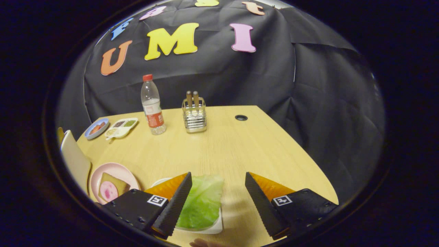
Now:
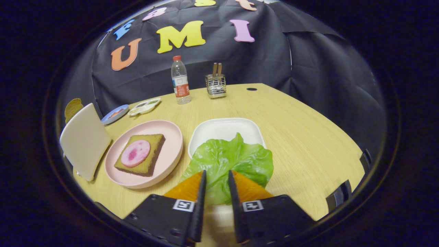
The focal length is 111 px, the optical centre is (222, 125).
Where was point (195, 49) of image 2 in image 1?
[185, 58]
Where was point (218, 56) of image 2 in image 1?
[210, 68]
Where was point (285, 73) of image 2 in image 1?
[285, 92]
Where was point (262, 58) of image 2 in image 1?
[262, 73]
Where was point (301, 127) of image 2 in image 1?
hidden
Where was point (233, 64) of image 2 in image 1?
[226, 78]
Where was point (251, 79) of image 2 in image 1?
[245, 97]
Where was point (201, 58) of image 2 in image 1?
[190, 70]
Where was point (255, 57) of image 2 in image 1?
[253, 71]
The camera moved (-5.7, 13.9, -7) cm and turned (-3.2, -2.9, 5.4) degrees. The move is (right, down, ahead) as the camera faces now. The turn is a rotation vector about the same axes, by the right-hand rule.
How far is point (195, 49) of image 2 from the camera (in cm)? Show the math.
Same point in image 1: (185, 58)
Lens distortion: too large to triangulate
Estimated depth ≈ 57.1 cm
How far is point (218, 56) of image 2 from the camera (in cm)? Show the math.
Same point in image 1: (210, 68)
Lens distortion: too large to triangulate
Estimated depth ≈ 62.8 cm
